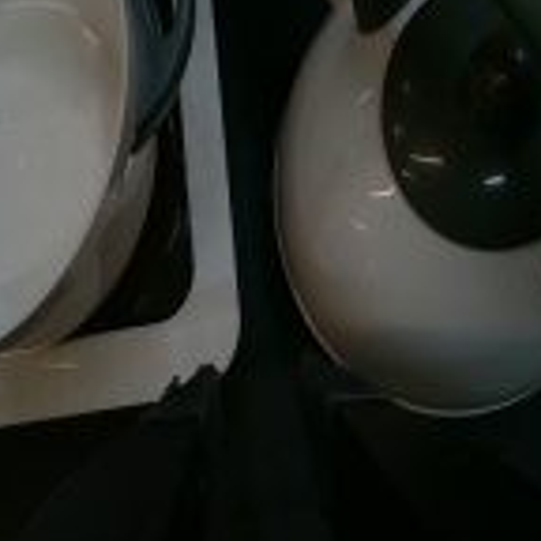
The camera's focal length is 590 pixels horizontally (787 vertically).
Is it the point at [223, 110] or the white kettle at [463, 178] that's closer to the camera?
=> Going with the white kettle at [463, 178].
How distant is the point at [535, 155] from the white kettle at [463, 178], in millimeters?
=> Straight line: 17 mm.
Report the point-to-point distance between the point at [268, 358] and the point at [415, 73]. Report lengths in millimeters.
=> I'd say 92 mm.
I'd like the distance from the camera to the point at [520, 317]. Report lengths in millimeters.
=> Close to 164 mm.
If I'm looking through this camera, how far away is the point at [415, 73], in millimeters?
=> Maybe 158 mm.
How far off is the point at [445, 193] from the point at [520, 317], in millimeters?
=> About 35 mm apart.
i need the depth for the point at [445, 193]
Report lengths in millimeters.
=> About 156 mm.
How much distance lies between the point at [426, 193] and the point at [223, 110], point to point, in millimeters?
=> ~97 mm
